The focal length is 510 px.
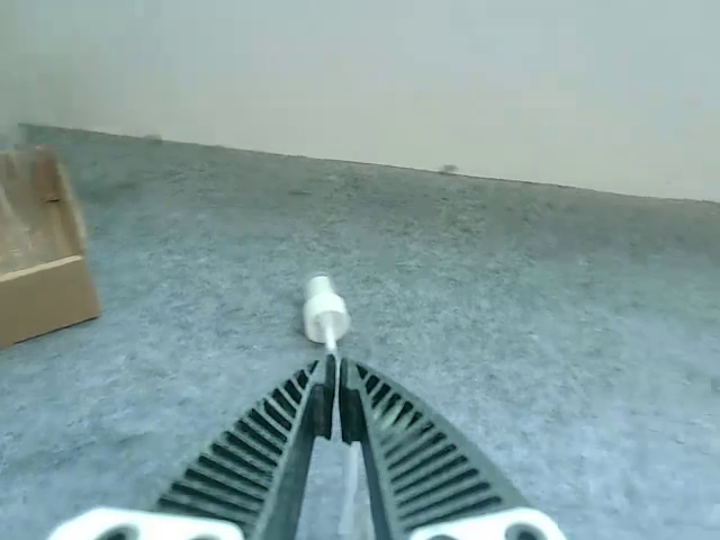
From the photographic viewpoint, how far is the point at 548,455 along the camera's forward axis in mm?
228

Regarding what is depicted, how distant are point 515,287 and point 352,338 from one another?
0.114 m

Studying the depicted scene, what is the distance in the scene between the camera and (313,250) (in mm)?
339

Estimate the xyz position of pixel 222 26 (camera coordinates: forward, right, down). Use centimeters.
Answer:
(39.5, -11.7, -18.9)

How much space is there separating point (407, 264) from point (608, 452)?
158mm

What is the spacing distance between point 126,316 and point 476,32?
30.4cm

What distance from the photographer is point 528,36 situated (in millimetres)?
369

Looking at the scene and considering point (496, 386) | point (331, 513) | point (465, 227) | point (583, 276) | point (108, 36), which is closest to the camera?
point (331, 513)

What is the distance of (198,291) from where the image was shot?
0.982ft

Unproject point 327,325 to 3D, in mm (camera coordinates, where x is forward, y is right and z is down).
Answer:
(265, -24, 29)

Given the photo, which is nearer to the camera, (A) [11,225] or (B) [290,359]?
(B) [290,359]

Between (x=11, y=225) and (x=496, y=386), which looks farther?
(x=11, y=225)

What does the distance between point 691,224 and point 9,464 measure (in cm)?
45.1

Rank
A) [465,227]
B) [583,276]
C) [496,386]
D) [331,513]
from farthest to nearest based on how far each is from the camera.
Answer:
[465,227]
[583,276]
[496,386]
[331,513]

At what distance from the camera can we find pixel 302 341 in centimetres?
27.3

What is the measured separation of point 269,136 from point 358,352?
0.248m

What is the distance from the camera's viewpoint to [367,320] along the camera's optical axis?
0.289 meters

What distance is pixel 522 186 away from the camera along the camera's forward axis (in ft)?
1.383

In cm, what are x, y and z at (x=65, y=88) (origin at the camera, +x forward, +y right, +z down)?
(44.2, -26.7, -15.9)

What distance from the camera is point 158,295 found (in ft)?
0.970

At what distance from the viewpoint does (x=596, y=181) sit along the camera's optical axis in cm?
42.6

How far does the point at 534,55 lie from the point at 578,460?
0.286 meters
